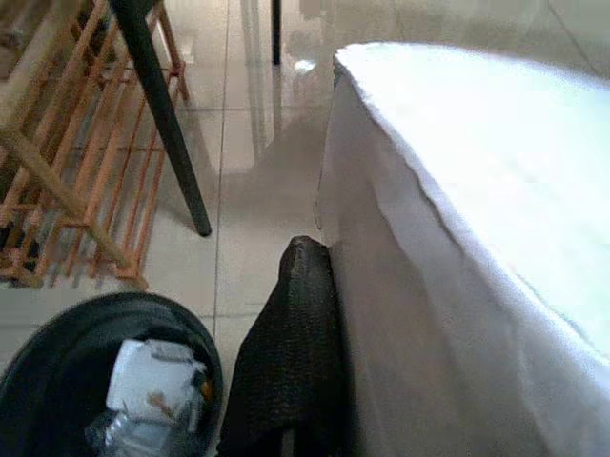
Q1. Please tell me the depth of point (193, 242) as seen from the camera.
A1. Around 754 millimeters.

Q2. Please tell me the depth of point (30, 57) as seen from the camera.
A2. Around 368 millimeters.

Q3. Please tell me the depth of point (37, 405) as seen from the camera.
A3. Around 450 millimeters.

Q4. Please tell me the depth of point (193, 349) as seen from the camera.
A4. Around 554 millimeters.

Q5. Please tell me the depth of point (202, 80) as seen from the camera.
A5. Around 967 millimeters.

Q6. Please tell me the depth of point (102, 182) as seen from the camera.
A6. Around 524 millimeters.

